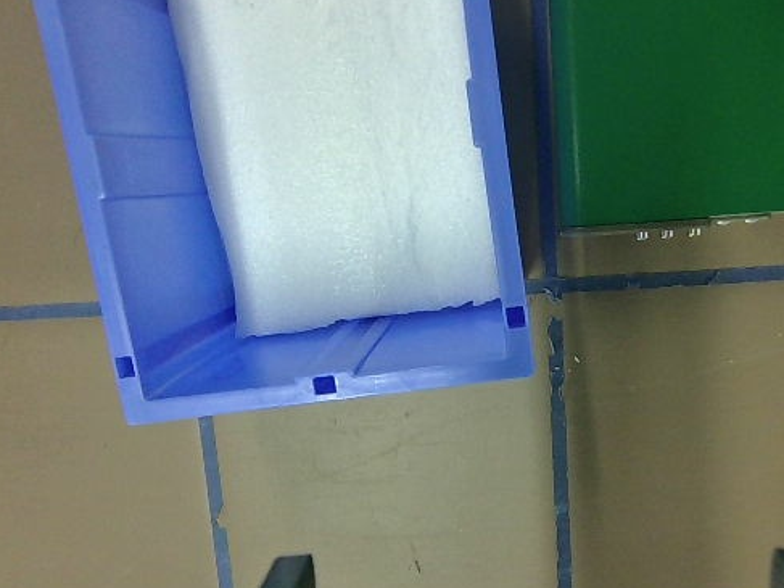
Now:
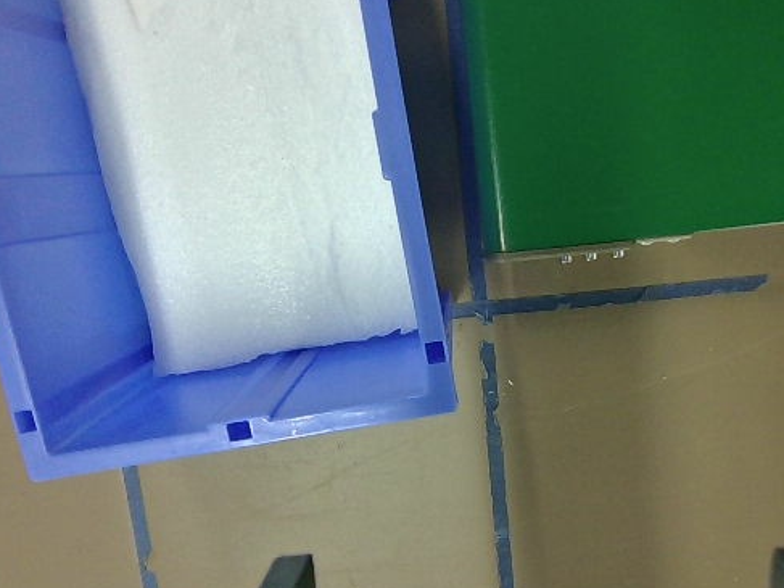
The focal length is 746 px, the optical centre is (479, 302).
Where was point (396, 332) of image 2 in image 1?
[469, 304]
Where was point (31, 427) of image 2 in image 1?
[130, 373]
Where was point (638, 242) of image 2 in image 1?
[714, 221]
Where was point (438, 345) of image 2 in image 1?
[519, 310]
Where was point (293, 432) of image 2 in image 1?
[375, 389]
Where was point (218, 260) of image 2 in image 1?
[301, 226]
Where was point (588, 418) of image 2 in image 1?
[652, 398]
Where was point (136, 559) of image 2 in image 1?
[208, 514]
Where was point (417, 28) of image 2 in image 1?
[501, 7]
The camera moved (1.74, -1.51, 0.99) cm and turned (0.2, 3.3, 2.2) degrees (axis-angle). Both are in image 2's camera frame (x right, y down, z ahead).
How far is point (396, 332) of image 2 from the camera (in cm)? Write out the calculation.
Same point in image 1: (469, 304)
Lens distortion: small
Corrected for the turn = (469, 304) rotated by (-0.2, -3.3, -2.2) degrees = (426, 308)
Disparity in x = 426 - 396 = 30 px
Pixels from centre = 426 - 479 = -53 px
Depth = (focal length · move right - pixels from centre · move ahead) / disparity = (746 · 1.74 - (-53) · 0.99) / 30 = (1298.04 - (-52.47)) / 30 = 1350.51 / 30 = 45.0 cm
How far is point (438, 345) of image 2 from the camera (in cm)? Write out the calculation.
Same point in image 1: (519, 310)
Lens distortion: small
Corrected for the turn = (519, 310) rotated by (-0.2, -3.3, -2.2) degrees = (476, 312)
Disparity in x = 476 - 438 = 38 px
Pixels from centre = 476 - 479 = -3 px
Depth = (focal length · move right - pixels from centre · move ahead) / disparity = (746 · 1.74 - (-3) · 0.99) / 38 = (1298.04 - (-2.97)) / 38 = 1301.01 / 38 = 34.2 cm
